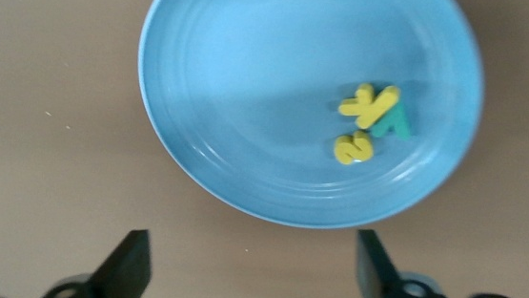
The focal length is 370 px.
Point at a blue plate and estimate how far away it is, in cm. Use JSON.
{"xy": [254, 38], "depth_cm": 22.2}
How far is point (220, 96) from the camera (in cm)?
24.5
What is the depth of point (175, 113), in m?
0.245
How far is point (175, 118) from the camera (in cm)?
24.6
